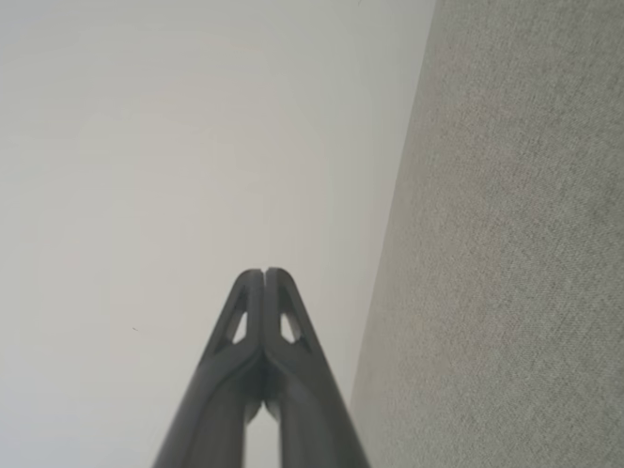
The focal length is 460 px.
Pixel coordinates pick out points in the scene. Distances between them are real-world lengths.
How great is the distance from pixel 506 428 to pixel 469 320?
54 mm

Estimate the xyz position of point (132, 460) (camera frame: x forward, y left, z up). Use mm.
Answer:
(847, 329, -417)

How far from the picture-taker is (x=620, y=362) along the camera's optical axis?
0.551 feet

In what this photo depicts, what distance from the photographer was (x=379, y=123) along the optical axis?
1.900ft

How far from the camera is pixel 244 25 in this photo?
49.9 cm

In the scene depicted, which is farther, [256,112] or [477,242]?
[256,112]

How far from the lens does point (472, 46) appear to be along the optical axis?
0.872 ft

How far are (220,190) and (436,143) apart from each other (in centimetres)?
34.5

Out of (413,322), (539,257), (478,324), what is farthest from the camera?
(413,322)

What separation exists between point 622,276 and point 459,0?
0.20 m

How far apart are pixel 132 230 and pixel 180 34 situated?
0.27 metres

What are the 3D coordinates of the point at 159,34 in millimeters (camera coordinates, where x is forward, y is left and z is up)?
(490, 170, 222)

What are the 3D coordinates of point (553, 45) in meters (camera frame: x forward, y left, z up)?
(0.196, -0.098, 0.077)

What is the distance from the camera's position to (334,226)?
644 millimetres

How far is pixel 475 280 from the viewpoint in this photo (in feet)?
0.84

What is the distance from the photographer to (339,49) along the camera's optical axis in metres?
0.53

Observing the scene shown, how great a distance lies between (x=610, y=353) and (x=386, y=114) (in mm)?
443

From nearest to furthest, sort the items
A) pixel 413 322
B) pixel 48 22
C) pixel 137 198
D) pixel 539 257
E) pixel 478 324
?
pixel 539 257
pixel 478 324
pixel 413 322
pixel 48 22
pixel 137 198

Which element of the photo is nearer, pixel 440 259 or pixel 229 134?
pixel 440 259

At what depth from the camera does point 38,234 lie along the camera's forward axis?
590 millimetres

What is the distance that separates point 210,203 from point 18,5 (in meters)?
0.31

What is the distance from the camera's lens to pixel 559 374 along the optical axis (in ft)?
0.64

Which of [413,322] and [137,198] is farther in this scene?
[137,198]
